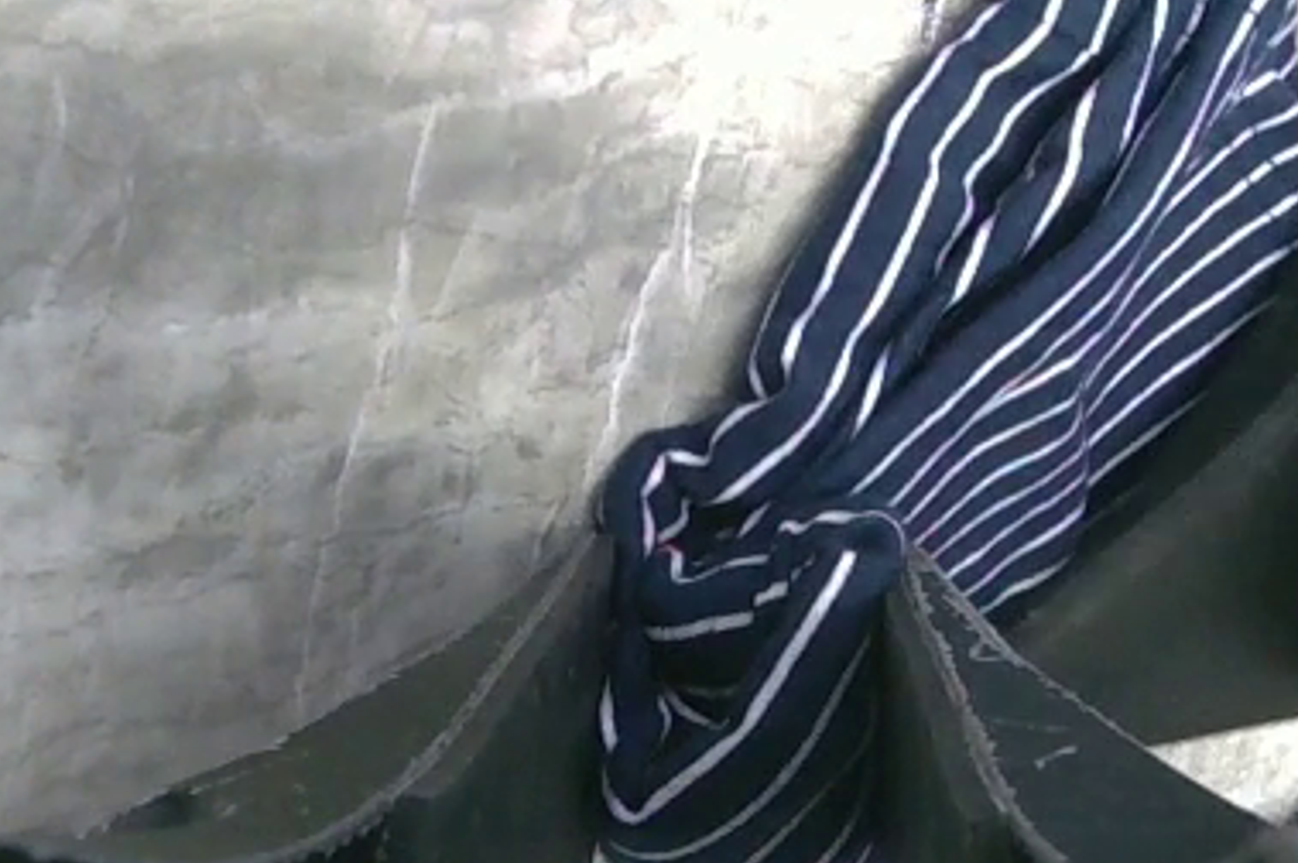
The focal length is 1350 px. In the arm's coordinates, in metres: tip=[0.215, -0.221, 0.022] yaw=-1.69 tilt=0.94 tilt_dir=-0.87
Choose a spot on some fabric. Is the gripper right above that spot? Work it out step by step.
Fabric: pixel (1063, 220)
Going straight down, the gripper lands at: (743, 568)
Gap right in the picture ≈ 0.055 m
Gap up in the picture ≈ 0.035 m
Picture right, in the arm's axes = (cos(yaw), sin(yaw)) = (cos(-1.69), sin(-1.69)) = (-0.119, -0.993)
Picture up, in the arm's axes = (-sin(yaw), cos(yaw)) = (0.993, -0.119)
Move = gap right × picture right + gap up × picture up = 0.055 × (-0.119, -0.993) + 0.035 × (0.993, -0.119) = (0.028, -0.059) m
Goal = tip + move = (0.215, -0.221) + (0.028, -0.059) = (0.243, -0.280) m
Length of the move = √(0.028² + (-0.059)²) = 0.065 m
Lined up (within 0.02 m)? 0.065 ≥ 0.02, so no
